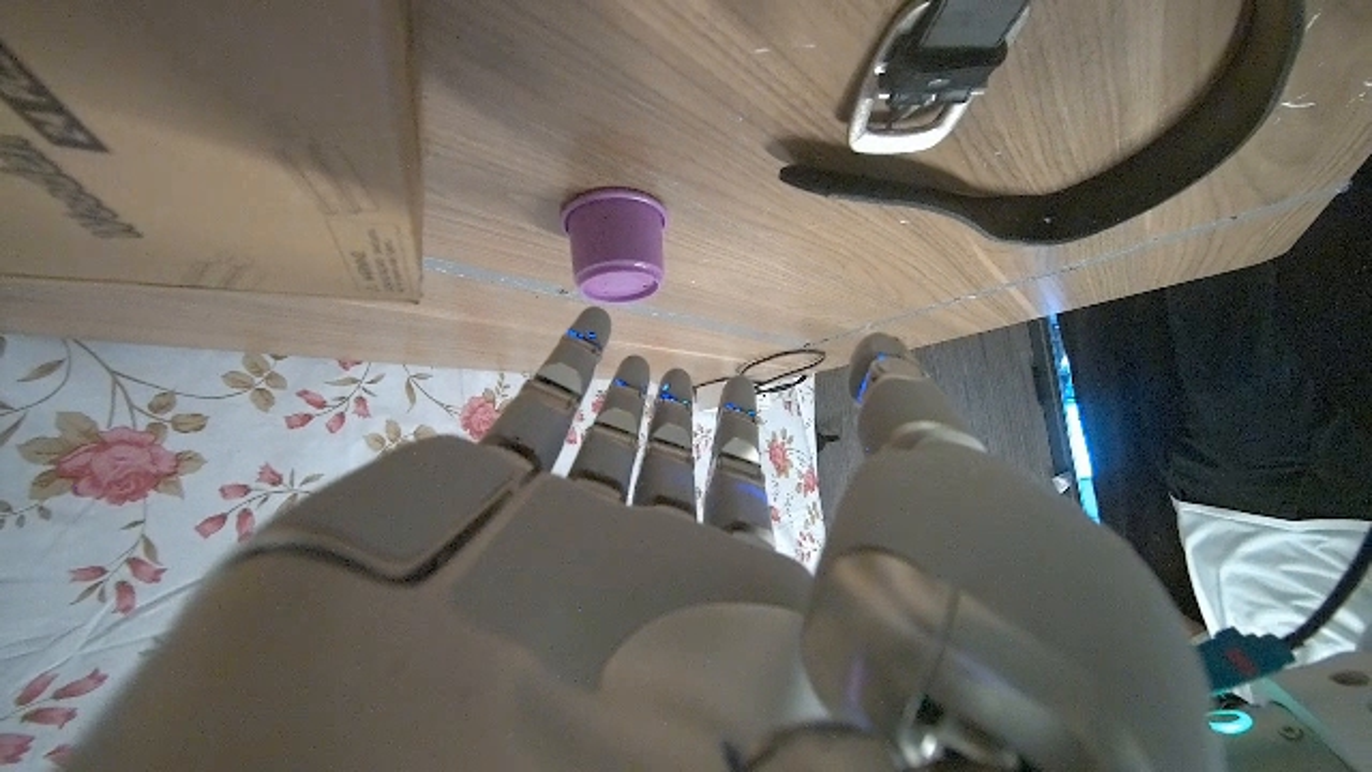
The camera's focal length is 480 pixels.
Would you mind estimating how wide the lid is? Round it.
=> 0.05 m.
How far is the lid from me, looking through this camera?
(A) 0.26 m (B) 0.14 m (C) 0.48 m (D) 0.89 m
=> A
In terms of distance to the camera, which is greater: the buckle or the cardboard package?
(A) the cardboard package (B) the buckle
=> B
Let me check the distance from the cardboard package at pixel [204, 140] to the buckle at pixel [931, 63].
(A) 0.13 m (B) 0.42 m (C) 0.76 m (D) 0.23 m
=> D
